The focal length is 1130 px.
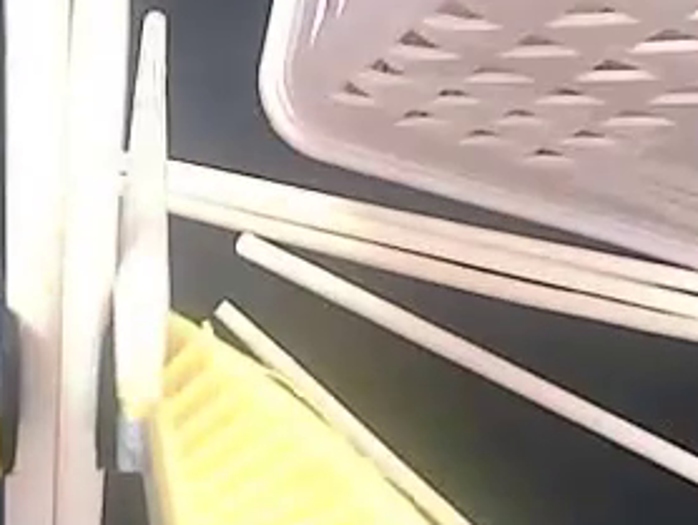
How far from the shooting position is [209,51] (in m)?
0.294

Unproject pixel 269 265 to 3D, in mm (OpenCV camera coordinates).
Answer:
(-20, 1, 289)

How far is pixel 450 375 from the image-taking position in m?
0.303

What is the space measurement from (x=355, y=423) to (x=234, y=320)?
0.039m

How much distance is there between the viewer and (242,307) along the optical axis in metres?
0.291

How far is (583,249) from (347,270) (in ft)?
0.203

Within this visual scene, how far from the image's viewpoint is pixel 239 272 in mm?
293

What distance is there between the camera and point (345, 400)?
11.51 inches

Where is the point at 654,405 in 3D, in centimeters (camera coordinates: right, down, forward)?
(7.9, 3.7, 32.0)

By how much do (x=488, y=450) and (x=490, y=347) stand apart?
0.088 feet

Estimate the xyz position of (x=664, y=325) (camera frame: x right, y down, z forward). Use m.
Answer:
(0.082, 0.016, 0.319)

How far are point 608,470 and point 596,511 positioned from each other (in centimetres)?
1.1

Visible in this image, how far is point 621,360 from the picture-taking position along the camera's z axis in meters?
0.321

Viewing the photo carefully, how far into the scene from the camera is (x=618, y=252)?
31.6 cm

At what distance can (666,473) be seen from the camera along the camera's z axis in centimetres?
31.7

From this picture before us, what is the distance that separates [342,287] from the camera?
0.297m
